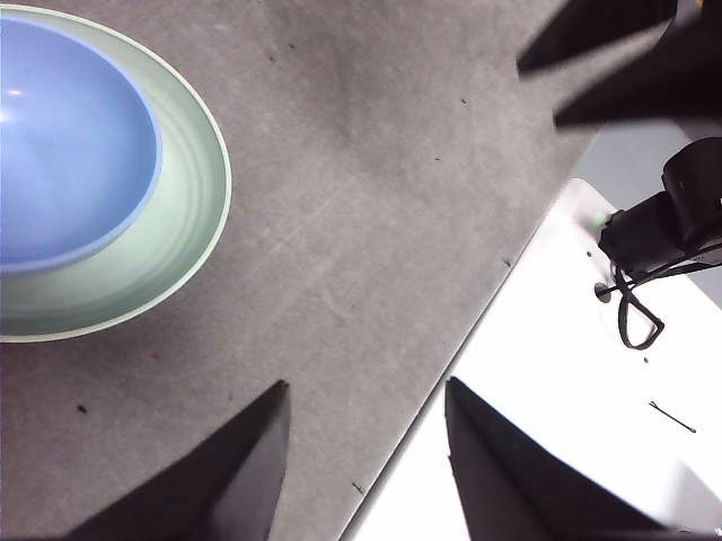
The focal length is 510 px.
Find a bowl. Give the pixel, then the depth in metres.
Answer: (68, 148), 0.293 metres
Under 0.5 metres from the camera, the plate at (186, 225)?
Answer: Yep.
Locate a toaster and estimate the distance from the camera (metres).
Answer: This image doesn't seem to have a toaster in it.
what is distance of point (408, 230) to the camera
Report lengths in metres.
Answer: ~0.398 metres.
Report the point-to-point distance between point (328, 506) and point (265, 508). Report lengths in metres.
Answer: ~0.217 metres.
